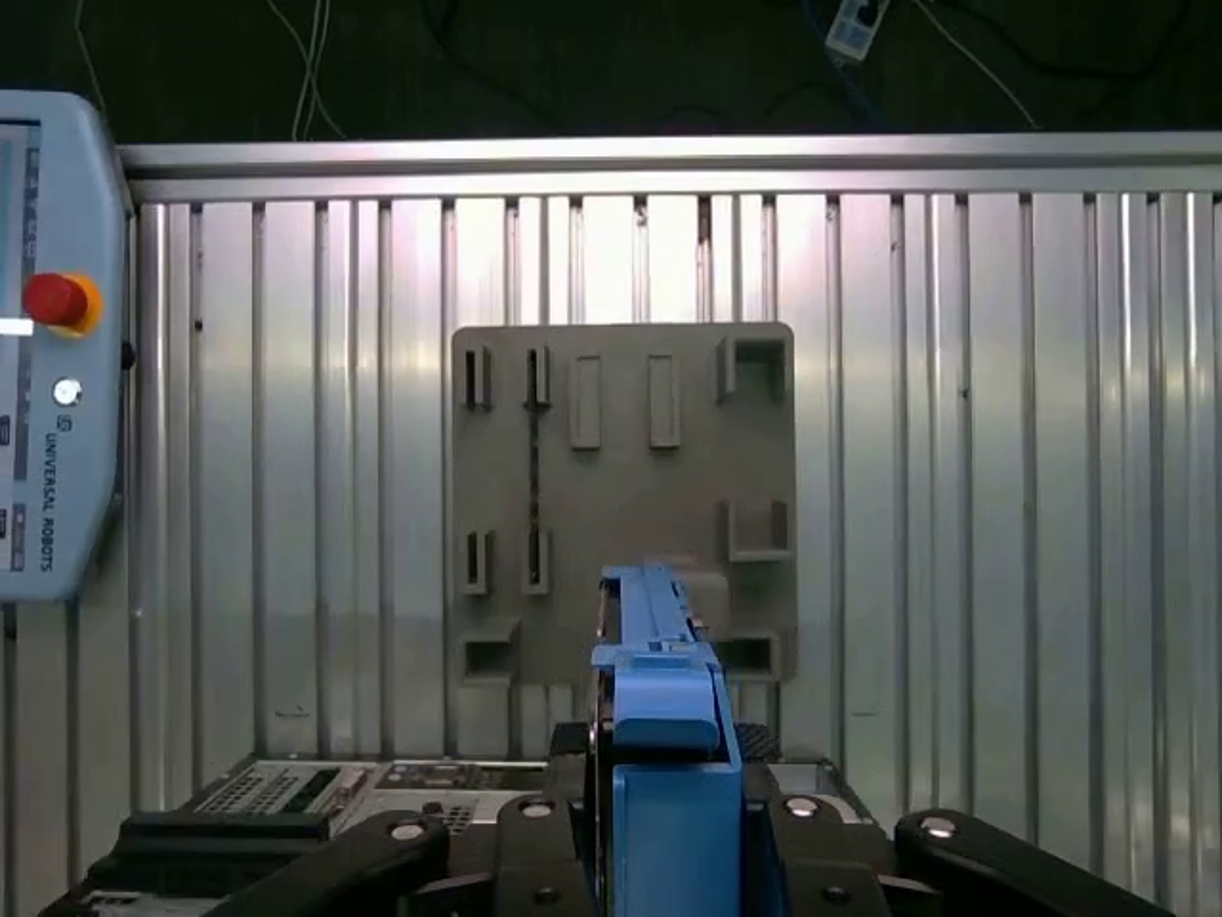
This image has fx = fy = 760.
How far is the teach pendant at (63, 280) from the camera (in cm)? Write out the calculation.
Actual span ≈ 29.4 cm
Edge pixels: (63, 94), (63, 600)
Span in pixels = 600 - 94 = 506 px
Distance = focal length * actual span / span in pixels = 760 * 29.4 / 506 = 44.2 cm
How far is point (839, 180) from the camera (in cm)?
46.8
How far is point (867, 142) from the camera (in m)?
0.47
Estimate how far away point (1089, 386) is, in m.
0.47
